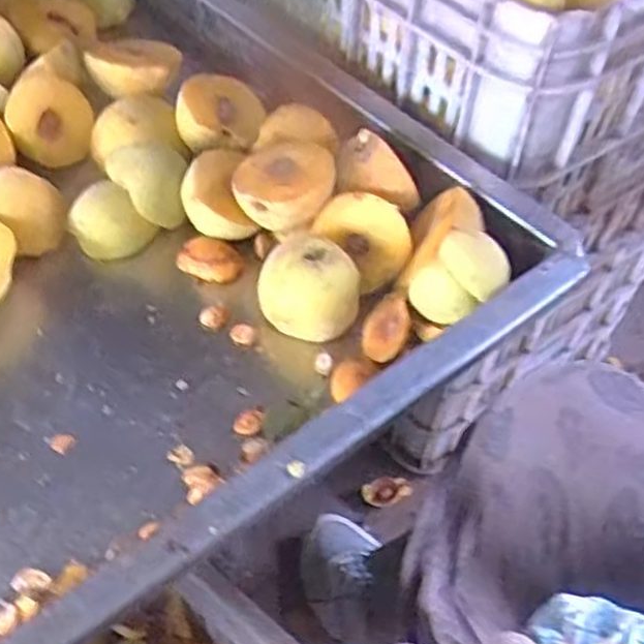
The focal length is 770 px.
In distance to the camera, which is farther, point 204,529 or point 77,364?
point 77,364

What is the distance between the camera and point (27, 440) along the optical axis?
0.43 m

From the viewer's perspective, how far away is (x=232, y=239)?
0.53 metres

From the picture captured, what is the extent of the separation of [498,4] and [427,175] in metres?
0.11

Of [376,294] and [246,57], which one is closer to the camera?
[376,294]

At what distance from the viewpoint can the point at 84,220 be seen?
0.52m

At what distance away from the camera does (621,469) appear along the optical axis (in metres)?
0.35

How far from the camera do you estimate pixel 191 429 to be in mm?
442

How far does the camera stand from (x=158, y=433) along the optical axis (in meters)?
0.44

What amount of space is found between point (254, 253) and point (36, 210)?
0.15 meters

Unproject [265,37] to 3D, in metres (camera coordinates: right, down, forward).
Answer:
(-0.046, -0.227, 0.636)

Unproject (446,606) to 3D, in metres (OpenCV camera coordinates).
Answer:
(0.076, 0.174, 0.464)

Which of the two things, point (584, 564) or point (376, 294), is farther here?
point (376, 294)

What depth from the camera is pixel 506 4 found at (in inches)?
18.60

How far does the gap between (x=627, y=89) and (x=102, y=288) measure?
1.271 ft

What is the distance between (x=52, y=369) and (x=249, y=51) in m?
0.33

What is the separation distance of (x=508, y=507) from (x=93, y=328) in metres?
0.28

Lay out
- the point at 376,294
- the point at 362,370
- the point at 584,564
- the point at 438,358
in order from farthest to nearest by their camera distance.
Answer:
the point at 376,294
the point at 362,370
the point at 438,358
the point at 584,564

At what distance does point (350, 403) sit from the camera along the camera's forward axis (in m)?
0.39

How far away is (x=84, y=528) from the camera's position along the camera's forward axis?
0.40 metres

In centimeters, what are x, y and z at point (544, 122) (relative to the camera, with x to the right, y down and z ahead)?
(14.3, -12.8, 51.7)

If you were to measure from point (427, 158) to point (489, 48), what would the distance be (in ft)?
0.25

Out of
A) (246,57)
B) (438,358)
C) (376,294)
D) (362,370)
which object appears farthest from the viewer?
(246,57)
